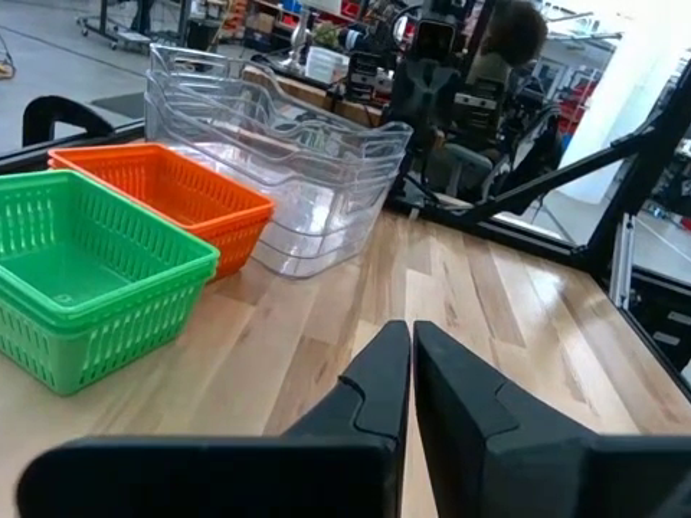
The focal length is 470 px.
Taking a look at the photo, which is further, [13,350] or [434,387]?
[13,350]

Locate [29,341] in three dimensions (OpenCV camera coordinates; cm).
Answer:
(-17.1, 4.5, 26.2)

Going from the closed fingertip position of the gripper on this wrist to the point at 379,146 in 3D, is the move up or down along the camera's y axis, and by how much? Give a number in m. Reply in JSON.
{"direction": "up", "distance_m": 0.126}

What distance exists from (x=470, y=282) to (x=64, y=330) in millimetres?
432

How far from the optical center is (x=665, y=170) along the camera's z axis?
2.137ft

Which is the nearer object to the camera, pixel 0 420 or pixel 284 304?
pixel 0 420

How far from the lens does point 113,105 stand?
3.573 m

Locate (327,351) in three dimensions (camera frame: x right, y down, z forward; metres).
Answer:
(-0.013, 0.073, 0.369)

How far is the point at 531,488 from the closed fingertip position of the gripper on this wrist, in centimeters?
6.3

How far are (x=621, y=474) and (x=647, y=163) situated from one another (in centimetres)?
75.2

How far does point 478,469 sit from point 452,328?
406 millimetres

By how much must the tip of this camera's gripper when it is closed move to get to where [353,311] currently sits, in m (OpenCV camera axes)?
(-0.009, 0.029, 0.323)

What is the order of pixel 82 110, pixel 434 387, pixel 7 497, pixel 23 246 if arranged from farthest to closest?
1. pixel 82 110
2. pixel 23 246
3. pixel 7 497
4. pixel 434 387

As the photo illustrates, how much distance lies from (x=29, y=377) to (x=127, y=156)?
232mm

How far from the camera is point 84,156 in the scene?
0.394 m

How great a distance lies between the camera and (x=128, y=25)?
5.173 m

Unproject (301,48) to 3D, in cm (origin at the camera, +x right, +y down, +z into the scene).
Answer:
(-18.1, -88.6, 197.4)

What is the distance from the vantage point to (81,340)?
0.834 feet

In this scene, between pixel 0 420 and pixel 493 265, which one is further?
pixel 493 265

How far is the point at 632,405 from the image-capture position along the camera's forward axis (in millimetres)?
421

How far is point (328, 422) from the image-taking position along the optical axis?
0.061 metres

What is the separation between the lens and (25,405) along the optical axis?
25.7 cm

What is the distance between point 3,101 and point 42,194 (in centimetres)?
348.5

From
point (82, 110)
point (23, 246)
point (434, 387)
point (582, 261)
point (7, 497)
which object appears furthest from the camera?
point (582, 261)

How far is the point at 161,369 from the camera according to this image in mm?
306

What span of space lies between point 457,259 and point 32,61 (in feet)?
14.968

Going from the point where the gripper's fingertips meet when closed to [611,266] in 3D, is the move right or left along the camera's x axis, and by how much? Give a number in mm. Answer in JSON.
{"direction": "right", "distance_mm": 389}
